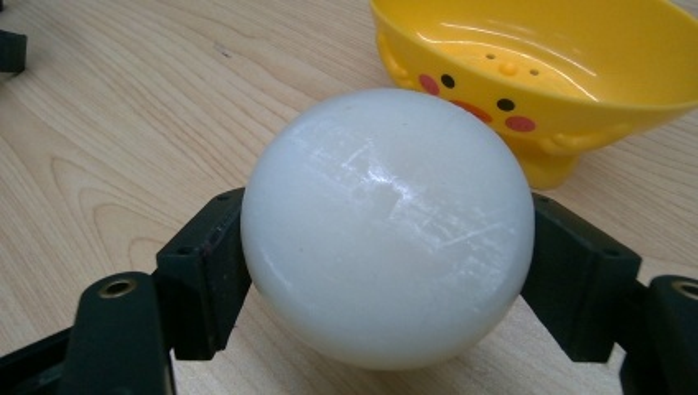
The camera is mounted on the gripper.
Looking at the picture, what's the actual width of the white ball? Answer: around 6.1 cm
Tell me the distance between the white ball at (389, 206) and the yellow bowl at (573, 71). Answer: around 13.3 cm
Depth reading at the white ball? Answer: around 7.1 cm
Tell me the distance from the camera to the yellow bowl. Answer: around 15.3 cm
